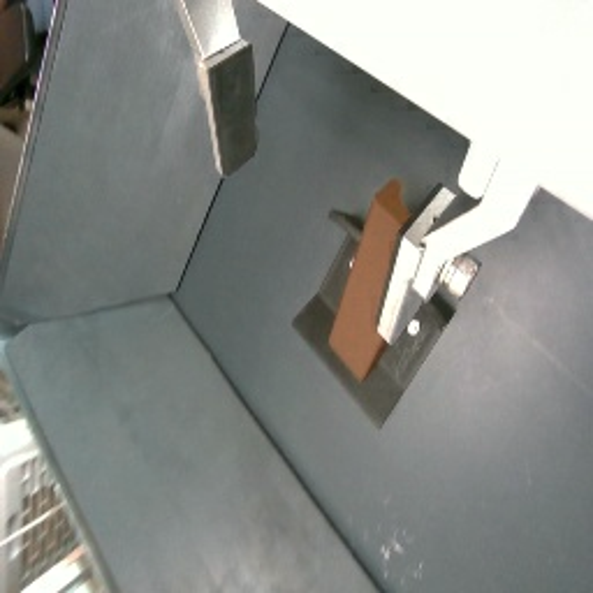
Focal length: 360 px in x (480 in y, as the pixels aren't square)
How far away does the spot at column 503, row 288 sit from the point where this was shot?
31.9 cm

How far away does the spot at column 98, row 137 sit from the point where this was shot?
42.0 cm

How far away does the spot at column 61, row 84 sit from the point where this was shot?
39.5 cm

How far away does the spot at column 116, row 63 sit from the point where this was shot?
39.3 cm

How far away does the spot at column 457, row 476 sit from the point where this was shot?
34.7 cm

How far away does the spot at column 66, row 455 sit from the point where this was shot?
43.1 cm

